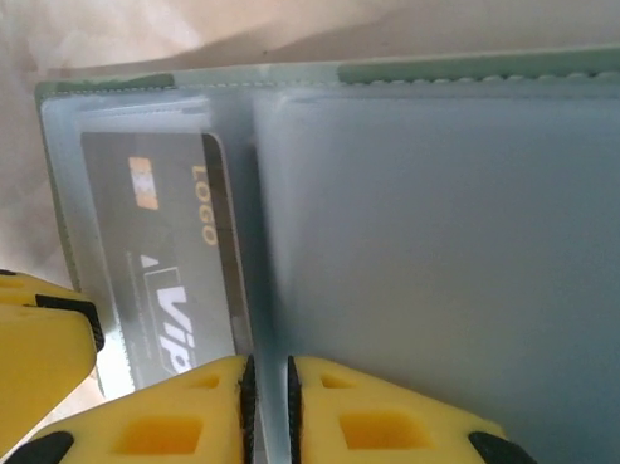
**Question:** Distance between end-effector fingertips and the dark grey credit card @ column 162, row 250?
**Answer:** Approximately 3.6cm

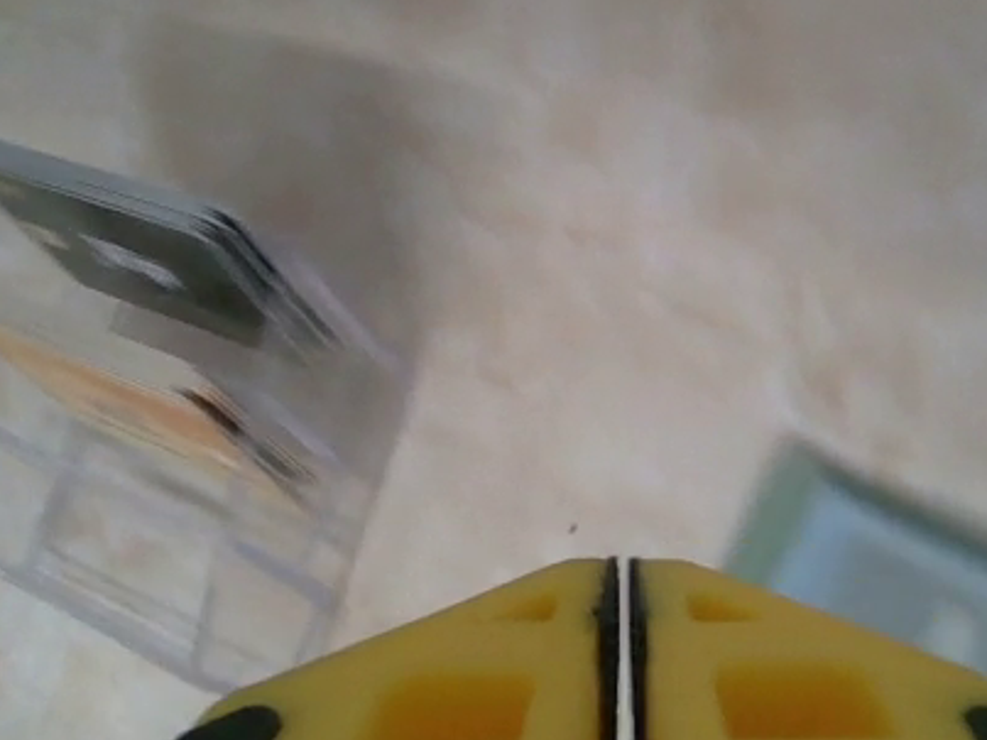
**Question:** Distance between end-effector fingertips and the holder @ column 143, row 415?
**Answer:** Approximately 17.8cm

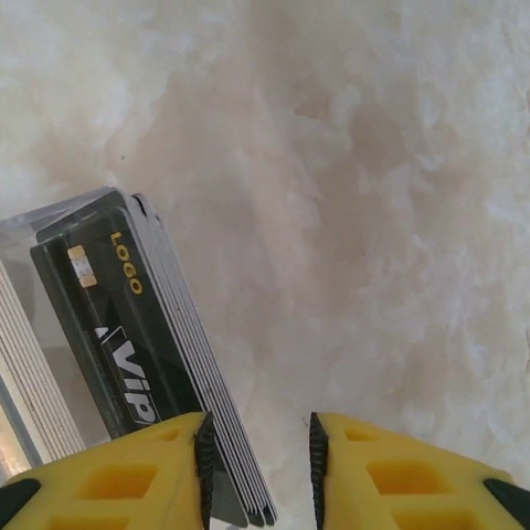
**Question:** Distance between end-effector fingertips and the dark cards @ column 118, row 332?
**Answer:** Approximately 4.6cm

